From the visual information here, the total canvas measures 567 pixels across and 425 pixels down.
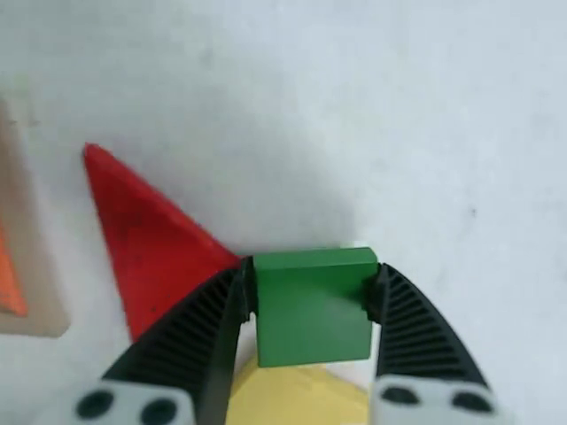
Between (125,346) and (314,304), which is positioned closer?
(314,304)

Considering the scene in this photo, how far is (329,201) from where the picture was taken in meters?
0.130

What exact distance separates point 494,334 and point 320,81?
0.375ft

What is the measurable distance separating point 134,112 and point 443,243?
10.7 centimetres

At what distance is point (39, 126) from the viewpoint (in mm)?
123

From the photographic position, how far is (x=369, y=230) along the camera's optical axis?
0.441ft

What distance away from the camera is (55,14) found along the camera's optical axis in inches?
4.25

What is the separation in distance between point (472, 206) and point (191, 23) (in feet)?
0.328

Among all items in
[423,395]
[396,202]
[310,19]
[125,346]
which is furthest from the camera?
[125,346]

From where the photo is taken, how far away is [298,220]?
5.28 inches

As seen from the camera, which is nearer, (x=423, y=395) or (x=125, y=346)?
(x=423, y=395)

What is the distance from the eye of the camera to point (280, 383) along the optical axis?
6.43 inches

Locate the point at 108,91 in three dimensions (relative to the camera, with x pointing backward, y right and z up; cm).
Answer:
(-11.7, -5.4, 3.5)

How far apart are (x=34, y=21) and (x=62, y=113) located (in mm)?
26

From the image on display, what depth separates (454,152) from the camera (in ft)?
0.395

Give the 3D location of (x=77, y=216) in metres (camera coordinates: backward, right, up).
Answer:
(-0.137, -0.073, -0.001)

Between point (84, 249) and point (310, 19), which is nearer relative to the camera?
point (310, 19)

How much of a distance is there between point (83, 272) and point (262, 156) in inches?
3.24

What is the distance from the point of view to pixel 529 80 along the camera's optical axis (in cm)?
11.0

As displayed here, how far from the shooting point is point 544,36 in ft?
0.343

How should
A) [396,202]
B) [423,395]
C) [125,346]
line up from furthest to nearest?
[125,346] → [396,202] → [423,395]

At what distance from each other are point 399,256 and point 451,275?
2.0 cm

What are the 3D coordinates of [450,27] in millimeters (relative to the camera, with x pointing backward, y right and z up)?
(-105, 41, 49)
